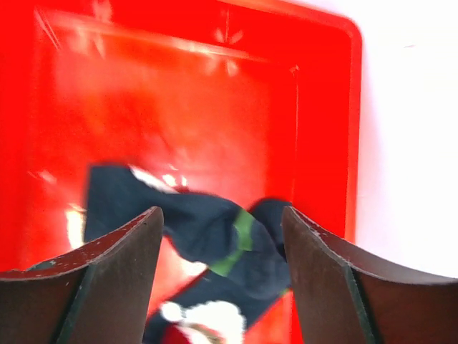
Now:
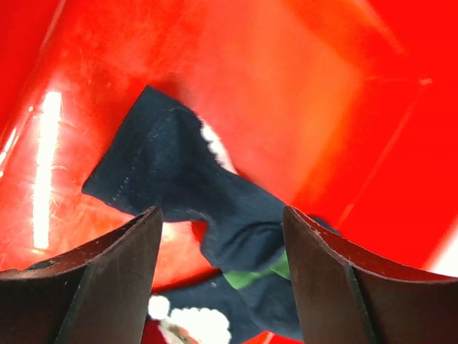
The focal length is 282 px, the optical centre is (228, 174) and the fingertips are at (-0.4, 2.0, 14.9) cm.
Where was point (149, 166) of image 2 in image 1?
[115, 210]
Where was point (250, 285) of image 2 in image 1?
[233, 269]
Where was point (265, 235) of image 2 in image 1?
[222, 226]
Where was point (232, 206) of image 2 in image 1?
[186, 215]
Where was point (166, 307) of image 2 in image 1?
[178, 310]
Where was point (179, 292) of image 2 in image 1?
[183, 294]
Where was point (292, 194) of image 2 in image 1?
[236, 191]
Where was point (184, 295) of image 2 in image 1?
[188, 295]
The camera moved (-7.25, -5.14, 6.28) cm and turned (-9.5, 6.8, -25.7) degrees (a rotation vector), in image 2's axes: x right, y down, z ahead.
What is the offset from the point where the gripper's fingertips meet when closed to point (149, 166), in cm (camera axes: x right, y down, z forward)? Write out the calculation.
Match in image 1: (115, 210)
Lens distortion: small
With the camera's turn undone = (115, 210) rotated by (9.5, -6.8, 25.7) degrees = (80, 102)
Parallax in x = 80 - 149 = -69 px
Pixels from centre = 80 - 228 = -148 px
Depth = (focal length * move right - pixels from centre * move ahead) / parallax = (282 * (-7.25) - (-148) * 6.28) / (-69) = (-2044.5 - (-929.44)) / (-69) = -1115.06 / (-69) = 16.2 cm
Right of the camera = (x - centre x) * depth / focal length = (149 - 228) * 16.2 / 282 = -4.5 cm
Down from the camera = (y - centre y) * depth / focal length = (166 - 174) * 16.2 / 282 = -0.5 cm
Offset = (right, down, depth) - fingertips = (-4.5, -0.5, 16.2) - (-0.4, 2.0, 14.9) = (-4.1, -2.5, 1.3) cm
If I closed now, would that point be between the fingertips? no
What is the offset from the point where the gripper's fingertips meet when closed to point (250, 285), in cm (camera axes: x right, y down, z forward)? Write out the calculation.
Match in image 1: (233, 269)
Lens distortion: small
With the camera's turn undone = (233, 269) rotated by (9.5, -6.8, 25.7) degrees = (170, 207)
Parallax in x = 170 - 250 = -80 px
Pixels from centre = 170 - 228 = -58 px
Depth = (focal length * move right - pixels from centre * move ahead) / parallax = (282 * (-7.25) - (-58) * 6.28) / (-80) = (-2044.5 - (-364.24)) / (-80) = -1680.26 / (-80) = 21.0 cm
Right of the camera = (x - centre x) * depth / focal length = (250 - 228) * 21.0 / 282 = 1.6 cm
Down from the camera = (y - centre y) * depth / focal length = (285 - 174) * 21.0 / 282 = 8.3 cm
Offset = (right, down, depth) - fingertips = (1.6, 8.3, 21.0) - (-0.4, 2.0, 14.9) = (2.0, 6.3, 6.1) cm
If I closed now, would that point be between the fingertips? no
